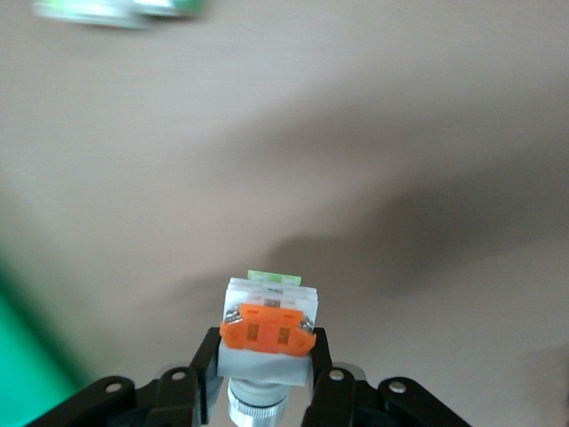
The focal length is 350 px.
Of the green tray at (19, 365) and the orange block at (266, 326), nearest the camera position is the orange block.
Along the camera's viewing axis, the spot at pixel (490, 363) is 23.9cm out.
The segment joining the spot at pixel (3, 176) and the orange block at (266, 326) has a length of 18.7cm.
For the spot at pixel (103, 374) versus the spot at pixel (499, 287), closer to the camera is the spot at pixel (499, 287).
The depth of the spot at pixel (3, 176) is 20.3cm.
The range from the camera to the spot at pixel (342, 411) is 9.1cm.
